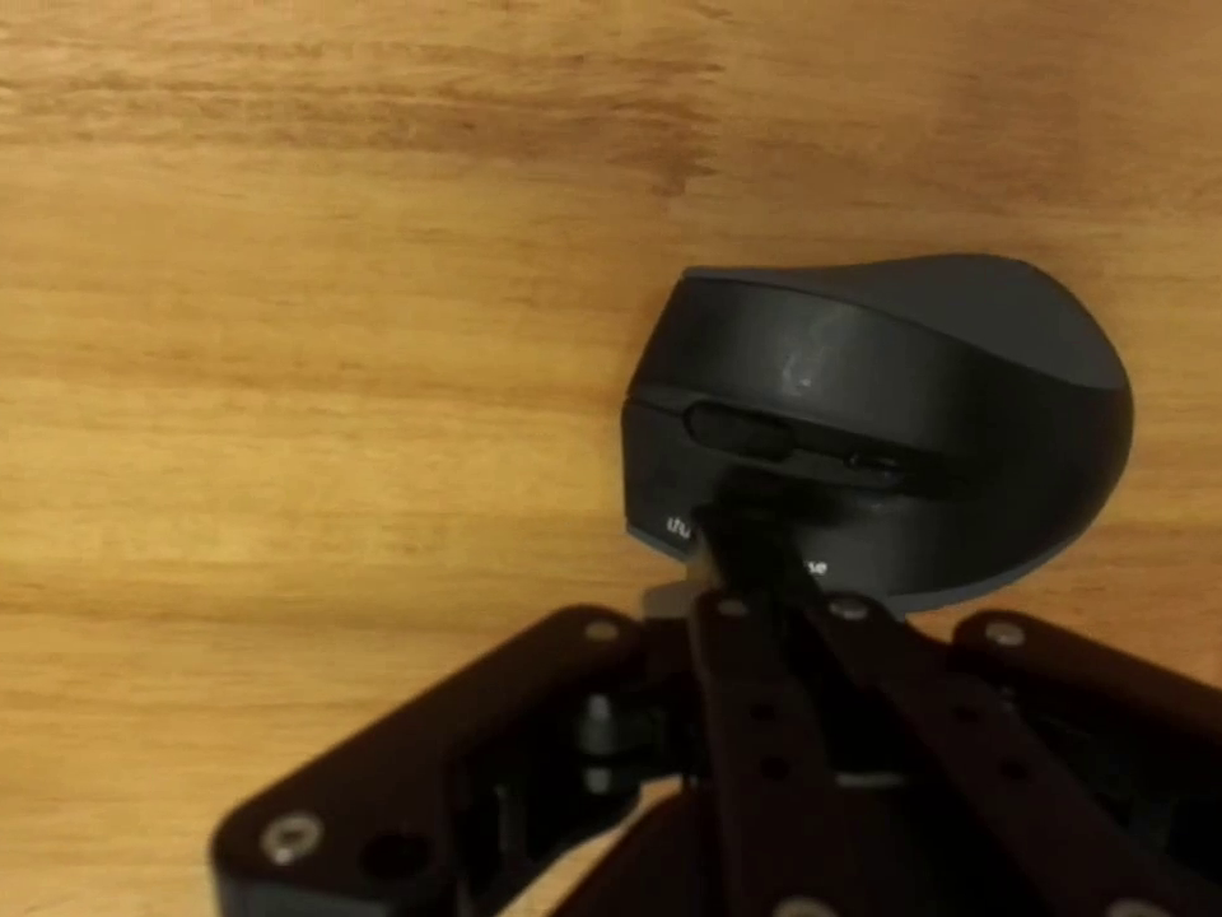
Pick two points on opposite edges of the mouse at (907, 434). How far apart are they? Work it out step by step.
Actual size ≈ 9.6 cm
Edge pixels: (622, 451), (1132, 422)
Size in the image = √((1132 − 622)² + (451 − 422)²) = 511 px
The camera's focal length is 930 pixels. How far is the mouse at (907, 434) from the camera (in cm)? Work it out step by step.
Depth = focal length × actual size ÷ size in the image = 930 × 9.6 ÷ 511 = 17.5 cm
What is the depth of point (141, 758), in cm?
20.0
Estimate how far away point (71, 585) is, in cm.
19.1
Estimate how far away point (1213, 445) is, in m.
0.206
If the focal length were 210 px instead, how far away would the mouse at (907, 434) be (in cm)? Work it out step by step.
Depth = focal length × actual size ÷ size in the image = 210 × 9.6 ÷ 511 = 3.9 cm
